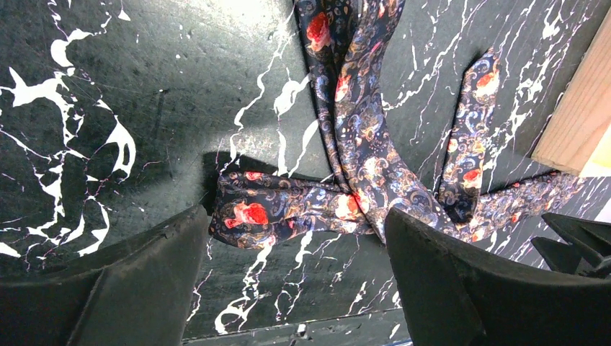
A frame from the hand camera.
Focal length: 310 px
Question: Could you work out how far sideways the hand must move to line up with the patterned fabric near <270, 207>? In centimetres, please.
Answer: 1.3 to the left

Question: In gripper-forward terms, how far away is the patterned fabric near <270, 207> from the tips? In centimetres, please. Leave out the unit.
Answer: 1.2

